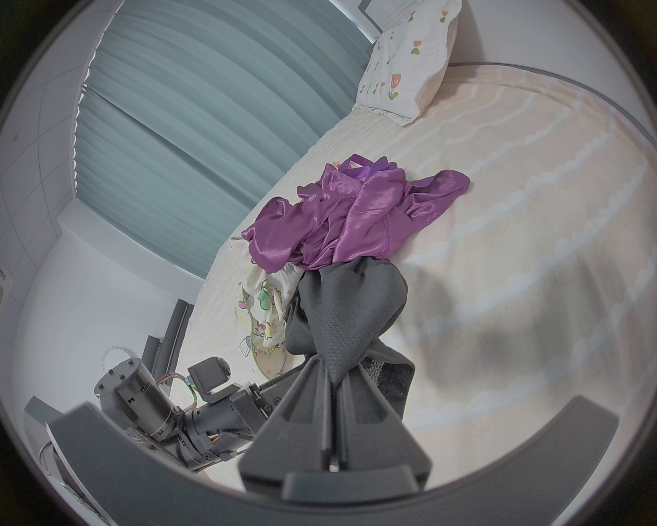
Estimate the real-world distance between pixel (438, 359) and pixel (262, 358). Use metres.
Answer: 0.216 m.
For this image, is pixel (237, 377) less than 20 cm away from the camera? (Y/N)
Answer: N.
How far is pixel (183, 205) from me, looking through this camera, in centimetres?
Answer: 151.3 cm.
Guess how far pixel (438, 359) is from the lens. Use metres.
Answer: 0.126 m.
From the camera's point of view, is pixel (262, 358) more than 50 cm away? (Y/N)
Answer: N.
